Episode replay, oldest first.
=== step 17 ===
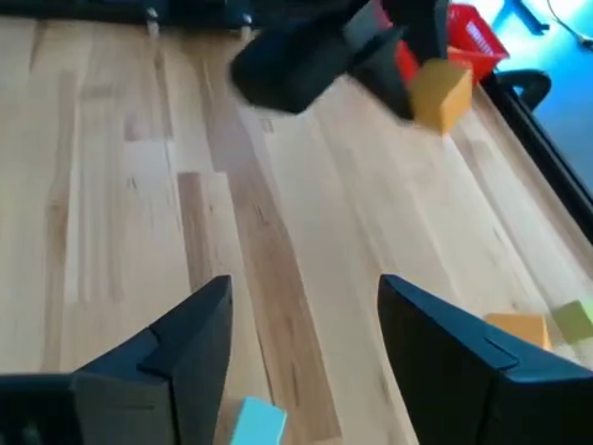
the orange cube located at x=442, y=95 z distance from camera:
22.3 cm
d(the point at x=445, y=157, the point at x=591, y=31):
346.4 cm
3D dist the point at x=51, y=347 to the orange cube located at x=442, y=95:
28.6 cm
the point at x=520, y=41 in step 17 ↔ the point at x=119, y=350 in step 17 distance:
322.2 cm
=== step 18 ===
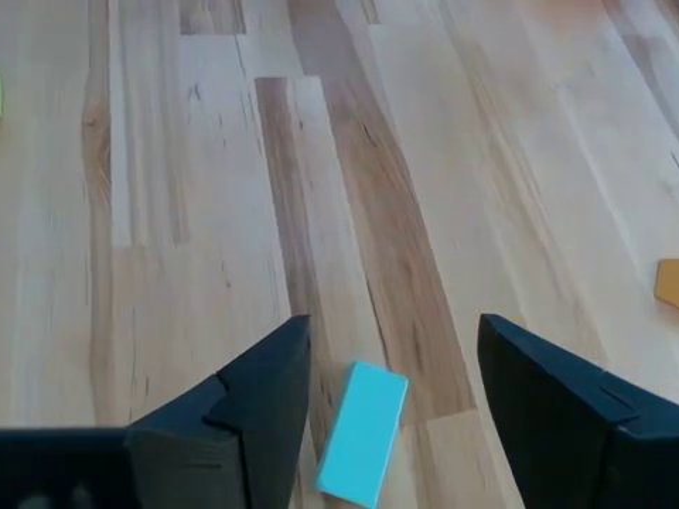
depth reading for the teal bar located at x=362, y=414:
21.5 cm
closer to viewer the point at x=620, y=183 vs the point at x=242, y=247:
the point at x=242, y=247
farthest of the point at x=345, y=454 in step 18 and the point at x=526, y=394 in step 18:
the point at x=345, y=454 in step 18
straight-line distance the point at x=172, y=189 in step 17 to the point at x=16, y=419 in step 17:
32.0 cm
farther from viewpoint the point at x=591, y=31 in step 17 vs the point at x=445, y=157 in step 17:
the point at x=591, y=31 in step 17
